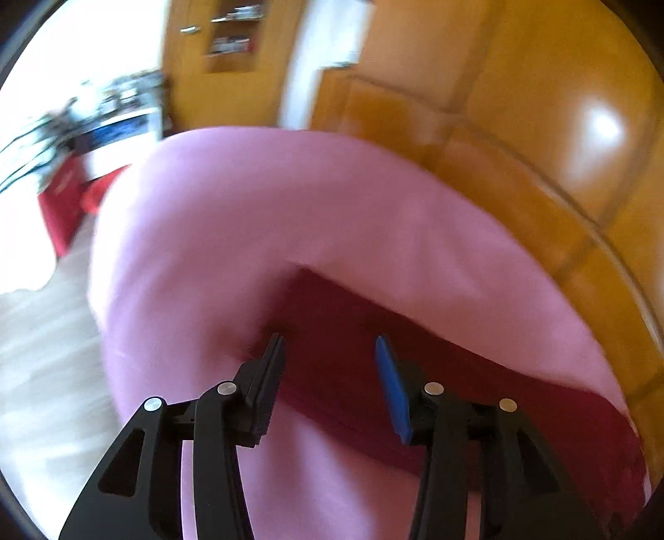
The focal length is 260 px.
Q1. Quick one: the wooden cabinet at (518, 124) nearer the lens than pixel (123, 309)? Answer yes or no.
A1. no

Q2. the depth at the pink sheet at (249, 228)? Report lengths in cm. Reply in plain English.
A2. The range from the camera to the pink sheet at (249, 228) is 21.9 centimetres.

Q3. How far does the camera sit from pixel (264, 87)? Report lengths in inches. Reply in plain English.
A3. Along the camera's viewing axis, pixel (264, 87) is 58.2 inches out.

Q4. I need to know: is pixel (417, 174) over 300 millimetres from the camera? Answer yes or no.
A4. yes

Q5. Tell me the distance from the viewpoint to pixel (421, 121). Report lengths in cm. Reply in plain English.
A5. In camera coordinates, pixel (421, 121) has a depth of 51.7 centimetres.

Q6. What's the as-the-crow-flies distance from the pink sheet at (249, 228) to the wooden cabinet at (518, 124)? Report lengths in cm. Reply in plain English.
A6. The 3D distance between the pink sheet at (249, 228) and the wooden cabinet at (518, 124) comes to 53.1 centimetres.

